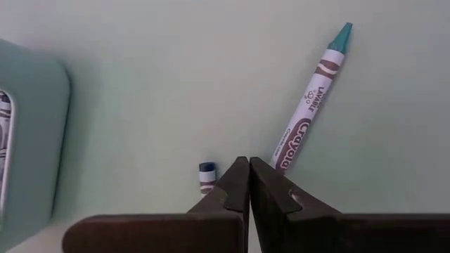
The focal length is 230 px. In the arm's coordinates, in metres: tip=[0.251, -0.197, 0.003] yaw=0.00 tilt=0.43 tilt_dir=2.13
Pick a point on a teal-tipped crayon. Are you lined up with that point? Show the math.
Teal-tipped crayon: at (310, 96)
Where the gripper would land: (248, 168)
Error right in the image: about 0.028 m
Error up in the image: about 0.033 m
Image right, in the arm's axes = (cos(yaw), sin(yaw)) = (cos(0.00), sin(0.00)) = (1.000, 0.000)
Image up, in the arm's axes = (-sin(yaw), cos(yaw)) = (0.000, 1.000)
Move = error right * image right + error up * image up = 0.028 * (1.000, 0.000) + 0.033 * (0.000, 1.000) = (0.028, 0.033) m
Target = tip + move = (0.251, -0.197) + (0.028, 0.033) = (0.279, -0.164) m
Length of the move = sqrt(0.028^2 + 0.033^2) = 0.043 m
Lined up (within 0.02 m)? 0.043 >= 0.02, so no
